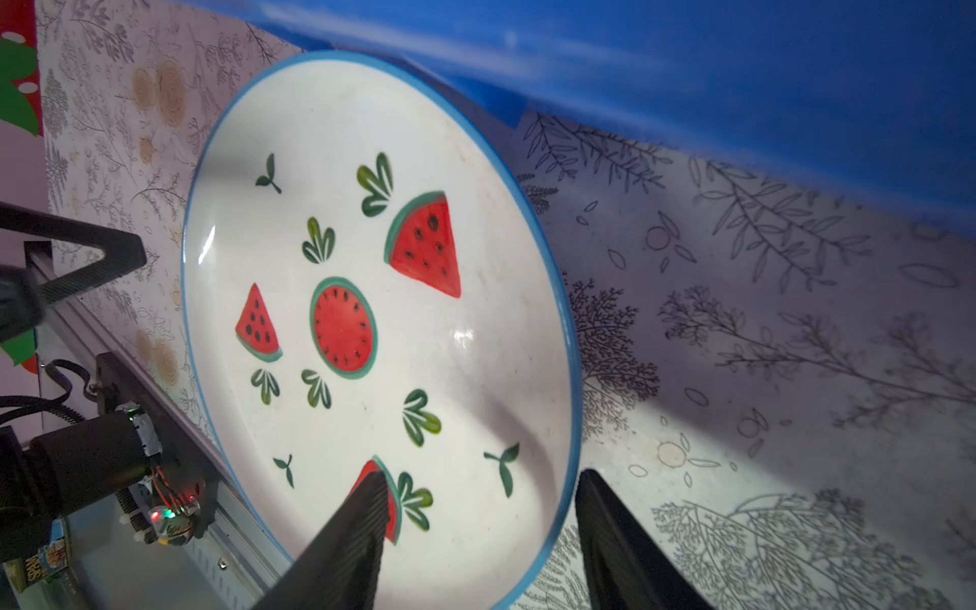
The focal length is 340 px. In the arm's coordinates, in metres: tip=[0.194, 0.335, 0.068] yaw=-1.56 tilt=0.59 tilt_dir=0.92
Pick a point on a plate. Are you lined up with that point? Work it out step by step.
Plate: pixel (381, 333)
Going straight down, the gripper lands at: (509, 452)
Error right in the image ≈ -0.056 m
Error up in the image ≈ 0.032 m
Image right, in the arm's axes = (cos(yaw), sin(yaw)) = (cos(-1.56), sin(-1.56)) = (0.011, -1.000)
Image up, in the arm's axes = (-sin(yaw), cos(yaw)) = (1.000, 0.011)
Move = error right × image right + error up × image up = -0.056 × (0.011, -1.000) + 0.032 × (1.000, 0.011) = (0.031, 0.056) m
Target = tip + move = (0.194, 0.335) + (0.031, 0.056) = (0.225, 0.391) m
Length of the move = √(0.031² + 0.056²) = 0.064 m
Lined up (within 0.02 m)? 0.064 ≥ 0.02, so no
